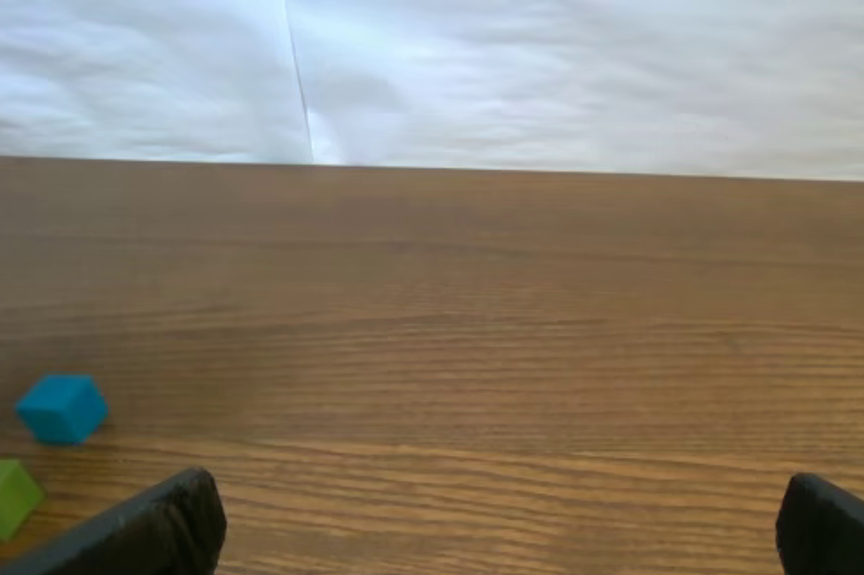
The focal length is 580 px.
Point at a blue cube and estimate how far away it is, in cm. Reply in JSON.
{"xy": [62, 407], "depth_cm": 30.2}
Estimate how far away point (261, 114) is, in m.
0.60
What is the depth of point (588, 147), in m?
0.60
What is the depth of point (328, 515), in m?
0.28
